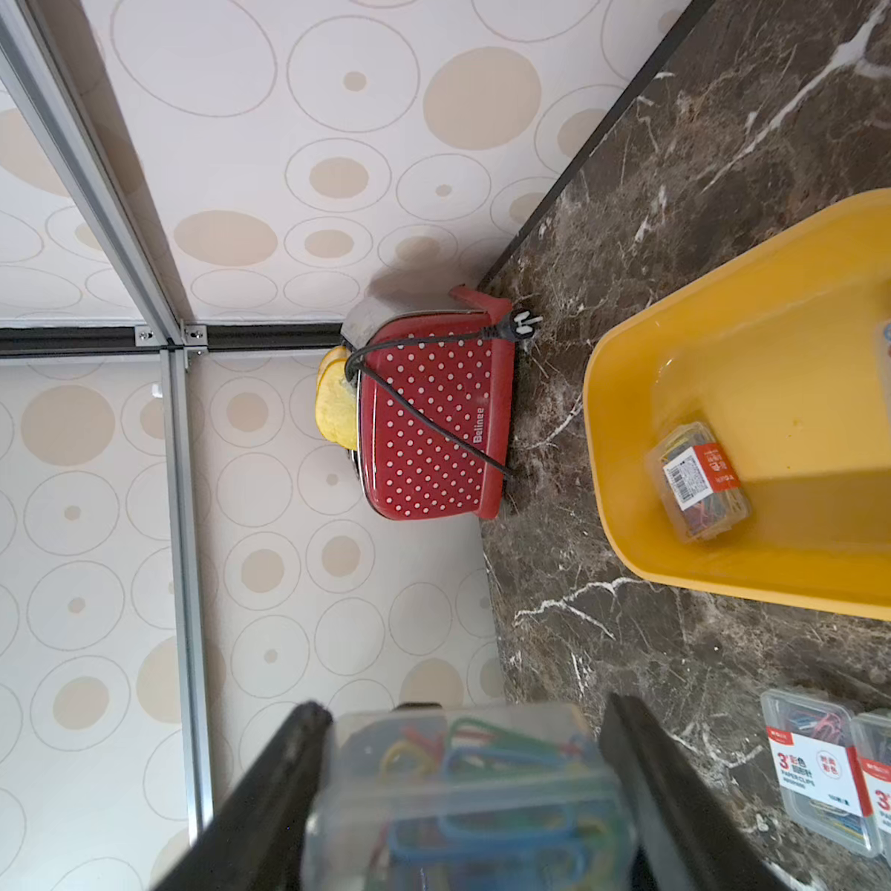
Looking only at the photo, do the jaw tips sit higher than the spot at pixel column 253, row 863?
yes
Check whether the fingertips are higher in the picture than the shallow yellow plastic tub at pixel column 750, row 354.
no
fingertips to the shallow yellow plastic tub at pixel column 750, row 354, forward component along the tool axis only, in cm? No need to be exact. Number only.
25
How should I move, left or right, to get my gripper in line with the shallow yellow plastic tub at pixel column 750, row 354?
right
